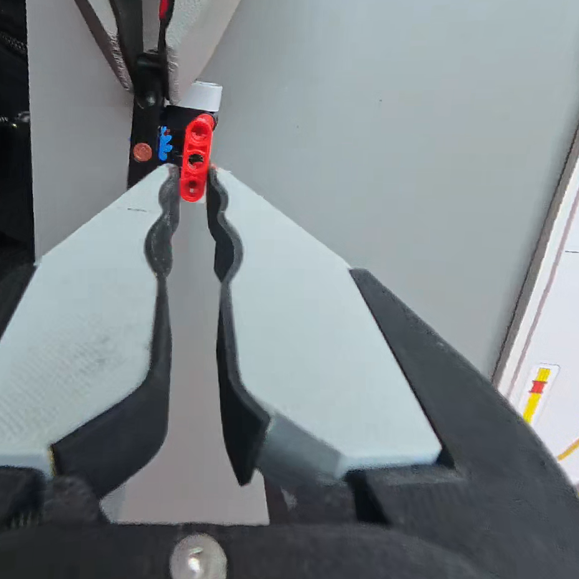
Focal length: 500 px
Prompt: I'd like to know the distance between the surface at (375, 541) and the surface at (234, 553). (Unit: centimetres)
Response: Approximately 1.5cm.

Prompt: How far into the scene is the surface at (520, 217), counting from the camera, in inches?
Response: Approximately 10.0in.

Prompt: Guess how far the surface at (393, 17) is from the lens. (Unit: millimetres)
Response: Approximately 205mm.

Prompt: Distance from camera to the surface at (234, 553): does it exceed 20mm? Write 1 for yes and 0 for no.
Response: 1

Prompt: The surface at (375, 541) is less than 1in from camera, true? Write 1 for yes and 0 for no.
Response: 0

